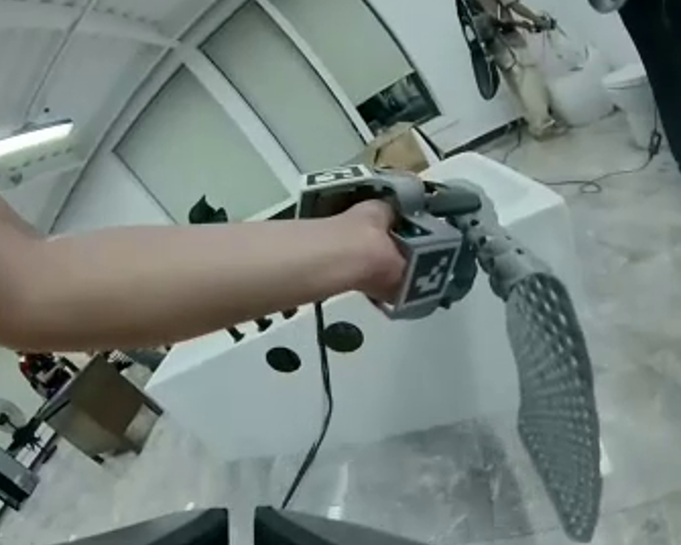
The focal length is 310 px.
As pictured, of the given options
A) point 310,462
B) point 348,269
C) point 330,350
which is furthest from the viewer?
point 310,462

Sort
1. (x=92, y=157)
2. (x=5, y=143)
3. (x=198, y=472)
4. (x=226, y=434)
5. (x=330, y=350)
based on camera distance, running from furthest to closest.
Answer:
(x=92, y=157)
(x=5, y=143)
(x=198, y=472)
(x=226, y=434)
(x=330, y=350)

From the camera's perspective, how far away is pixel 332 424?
98.3cm

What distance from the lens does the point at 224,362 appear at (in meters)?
0.90

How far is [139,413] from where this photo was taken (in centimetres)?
183.4

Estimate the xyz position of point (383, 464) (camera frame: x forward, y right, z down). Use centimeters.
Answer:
(89.3, 17.1, 59.8)

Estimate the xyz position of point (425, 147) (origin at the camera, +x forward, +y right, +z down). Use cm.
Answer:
(208.0, 55.9, -79.9)

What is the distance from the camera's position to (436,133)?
3456 mm

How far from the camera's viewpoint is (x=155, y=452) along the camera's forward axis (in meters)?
1.54

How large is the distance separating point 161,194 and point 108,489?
353.8 cm

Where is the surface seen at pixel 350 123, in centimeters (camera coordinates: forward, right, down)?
(347.6, 16.5, -162.3)

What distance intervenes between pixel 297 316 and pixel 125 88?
377.5 cm

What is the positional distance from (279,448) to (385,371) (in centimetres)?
60.3

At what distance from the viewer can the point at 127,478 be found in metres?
1.41

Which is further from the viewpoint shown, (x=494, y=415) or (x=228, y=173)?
(x=228, y=173)

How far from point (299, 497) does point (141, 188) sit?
409.0 cm

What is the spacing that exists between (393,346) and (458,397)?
10.85 inches

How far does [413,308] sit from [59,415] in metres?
2.61

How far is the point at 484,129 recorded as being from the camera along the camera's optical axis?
3373mm

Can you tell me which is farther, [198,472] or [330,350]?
[198,472]

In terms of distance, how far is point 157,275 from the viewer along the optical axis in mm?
156

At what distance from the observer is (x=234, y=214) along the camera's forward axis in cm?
381.9
